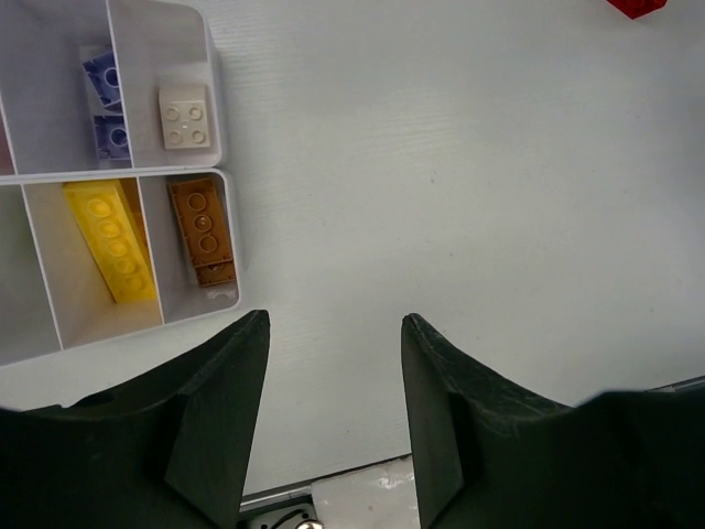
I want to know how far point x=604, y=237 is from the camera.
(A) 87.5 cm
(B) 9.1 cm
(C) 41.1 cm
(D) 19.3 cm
C
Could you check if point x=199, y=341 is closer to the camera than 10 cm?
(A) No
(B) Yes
A
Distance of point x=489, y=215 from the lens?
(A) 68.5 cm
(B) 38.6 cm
B
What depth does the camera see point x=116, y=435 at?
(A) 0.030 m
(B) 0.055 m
B
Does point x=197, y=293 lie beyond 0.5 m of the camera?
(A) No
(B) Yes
A
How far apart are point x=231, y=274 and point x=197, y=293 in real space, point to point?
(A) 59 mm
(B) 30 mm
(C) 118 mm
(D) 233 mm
B
